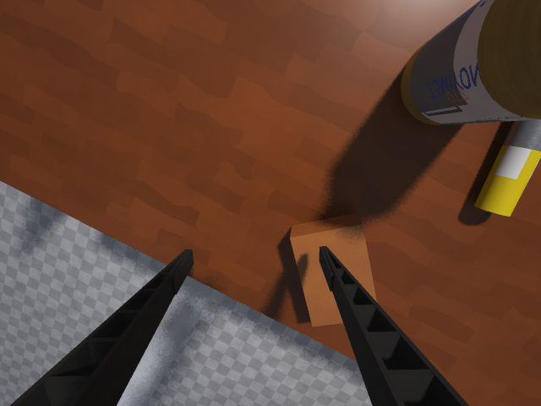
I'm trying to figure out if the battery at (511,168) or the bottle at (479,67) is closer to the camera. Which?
The bottle.
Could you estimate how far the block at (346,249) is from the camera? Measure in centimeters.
16.7 centimeters.
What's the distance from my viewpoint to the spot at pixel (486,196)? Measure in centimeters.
15.8 centimeters.
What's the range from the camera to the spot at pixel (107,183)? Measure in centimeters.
20.5 centimeters.
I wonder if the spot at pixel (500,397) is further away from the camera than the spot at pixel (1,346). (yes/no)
No.
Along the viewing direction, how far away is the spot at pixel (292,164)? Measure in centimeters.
18.1 centimeters.
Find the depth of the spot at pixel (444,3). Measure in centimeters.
14.6 centimeters.
